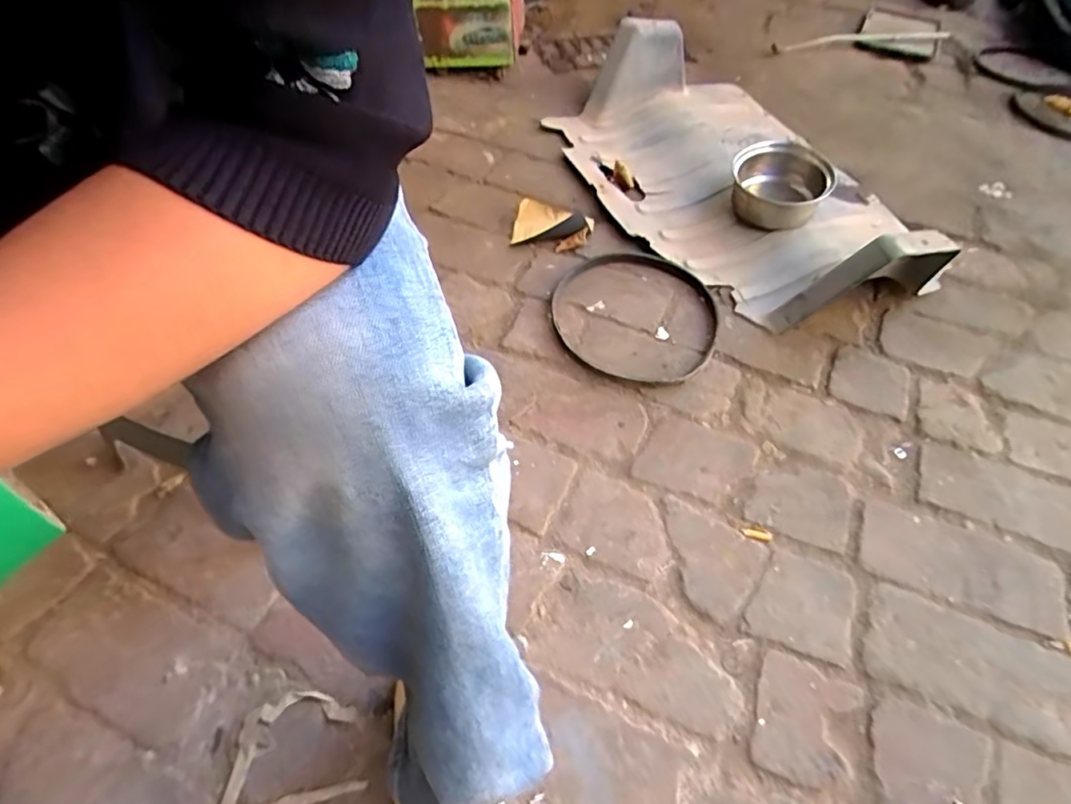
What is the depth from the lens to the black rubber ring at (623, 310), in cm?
93.3
